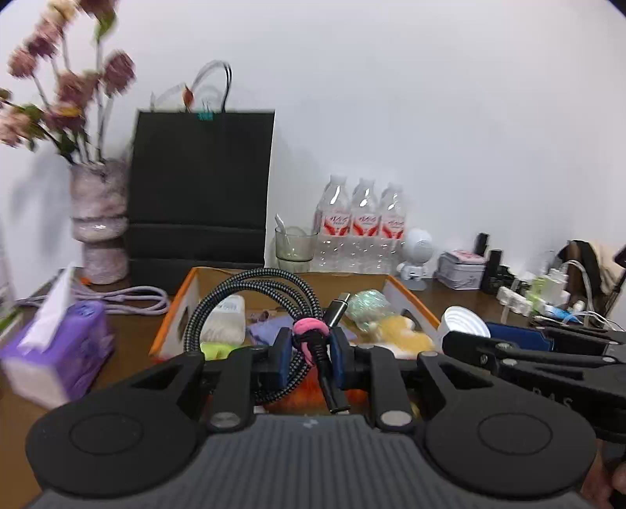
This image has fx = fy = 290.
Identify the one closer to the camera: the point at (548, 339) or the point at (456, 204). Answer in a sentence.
Checking the point at (548, 339) against the point at (456, 204), the one with less depth is the point at (548, 339).
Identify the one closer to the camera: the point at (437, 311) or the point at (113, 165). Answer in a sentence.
Checking the point at (437, 311) against the point at (113, 165), the one with less depth is the point at (113, 165).
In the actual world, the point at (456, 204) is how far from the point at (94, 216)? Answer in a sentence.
The distance separating the point at (456, 204) and the point at (94, 216) is roughly 0.789m.
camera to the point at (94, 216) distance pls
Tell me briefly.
The point at (94, 216) appears at a camera distance of 0.411m.
